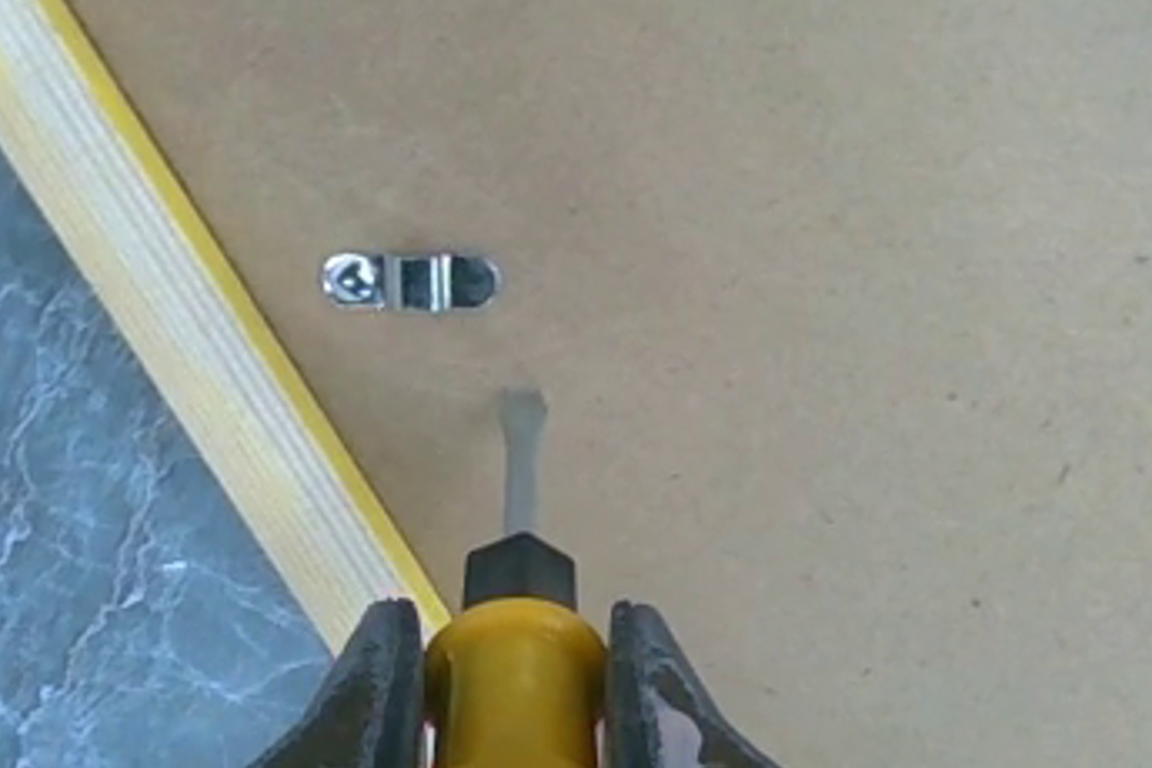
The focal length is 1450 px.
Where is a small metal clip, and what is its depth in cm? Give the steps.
Pixel: (425, 285)
Endpoints: (322, 283), (499, 283)
Apparent span = 499 − 322 = 177 px
True span ≈ 2.4 cm
Distance from the camera = focal length × true span / apparent span = 1450 × 2.4 / 177 = 19.7 cm
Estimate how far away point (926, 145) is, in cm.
19.3
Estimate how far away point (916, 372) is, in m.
0.20
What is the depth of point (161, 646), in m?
0.22
